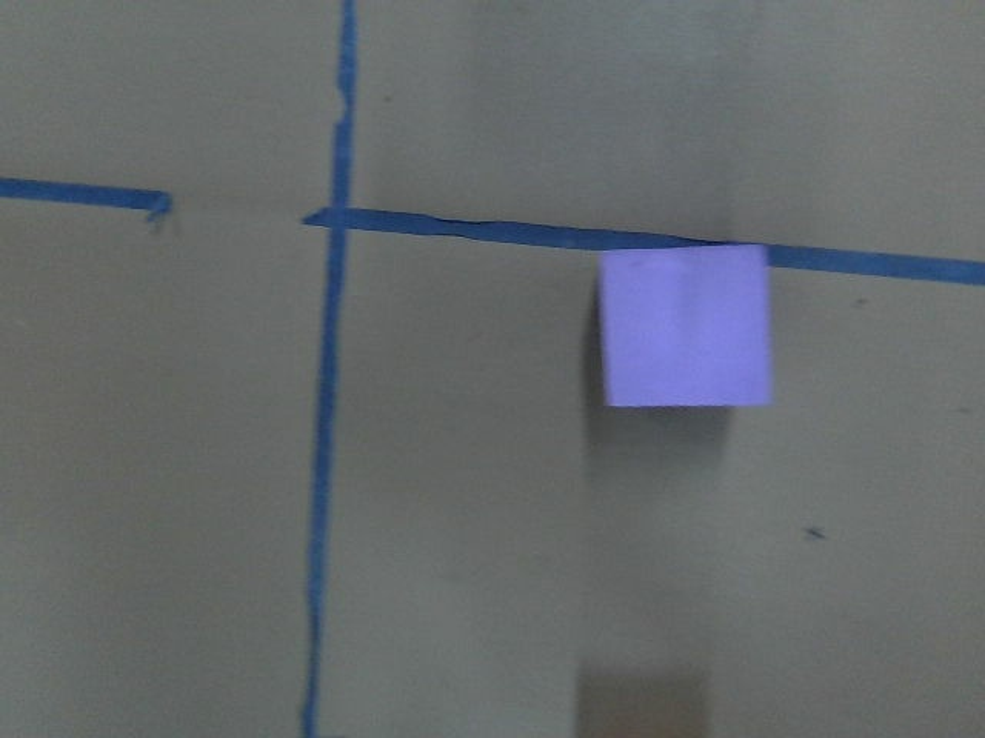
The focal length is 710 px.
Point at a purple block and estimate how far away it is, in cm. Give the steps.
Position in the image: (685, 311)
Edges: (603, 329), (769, 324)
Size in pixels = sqrt((769 - 603)^2 + (329 - 324)^2) = 166 px
Physical size ≈ 6.1 cm
Depth = focal length * physical size / size in pixels = 710 * 6.1 / 166 = 26.1 cm
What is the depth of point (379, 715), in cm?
36.2
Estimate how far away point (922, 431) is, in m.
0.31
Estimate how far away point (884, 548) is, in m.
0.32
